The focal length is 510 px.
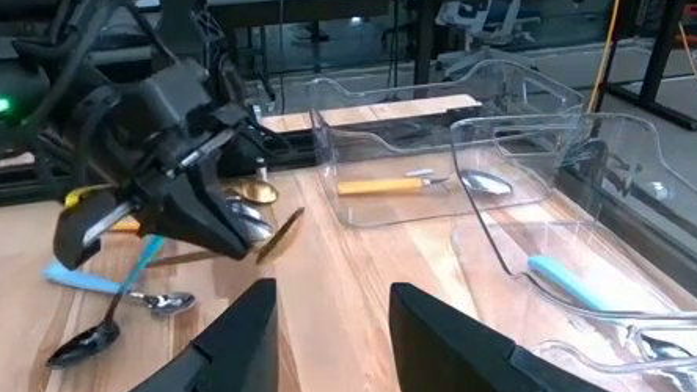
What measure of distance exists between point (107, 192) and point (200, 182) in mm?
61

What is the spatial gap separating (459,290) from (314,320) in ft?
0.400

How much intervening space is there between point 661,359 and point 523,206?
20.6 centimetres

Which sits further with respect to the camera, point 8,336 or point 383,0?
point 383,0

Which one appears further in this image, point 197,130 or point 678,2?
point 678,2

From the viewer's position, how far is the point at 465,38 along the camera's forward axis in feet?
11.181

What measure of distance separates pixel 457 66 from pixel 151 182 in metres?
3.291

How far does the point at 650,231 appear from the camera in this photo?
1.529ft

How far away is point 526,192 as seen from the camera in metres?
0.546

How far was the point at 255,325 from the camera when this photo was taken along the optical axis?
0.260 feet

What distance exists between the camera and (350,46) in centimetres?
351.5

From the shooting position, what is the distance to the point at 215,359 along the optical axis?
0.220 feet

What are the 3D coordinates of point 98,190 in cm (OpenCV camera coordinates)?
(-16.2, -0.4, 31.5)

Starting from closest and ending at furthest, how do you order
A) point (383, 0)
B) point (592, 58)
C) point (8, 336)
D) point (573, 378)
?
point (573, 378)
point (8, 336)
point (383, 0)
point (592, 58)

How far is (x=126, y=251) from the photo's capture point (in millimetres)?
471

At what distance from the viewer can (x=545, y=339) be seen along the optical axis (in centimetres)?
37.8

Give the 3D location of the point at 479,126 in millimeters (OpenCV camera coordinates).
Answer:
(115, -62, 468)

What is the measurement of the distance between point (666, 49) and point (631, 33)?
0.838 meters

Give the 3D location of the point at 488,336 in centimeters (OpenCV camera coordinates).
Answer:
(2.2, 2.2, 8.1)

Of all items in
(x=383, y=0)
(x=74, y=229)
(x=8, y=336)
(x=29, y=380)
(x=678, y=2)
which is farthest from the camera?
(x=678, y=2)

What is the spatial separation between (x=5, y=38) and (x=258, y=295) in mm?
301

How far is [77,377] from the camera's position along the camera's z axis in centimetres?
34.0

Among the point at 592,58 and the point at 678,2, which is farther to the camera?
the point at 592,58
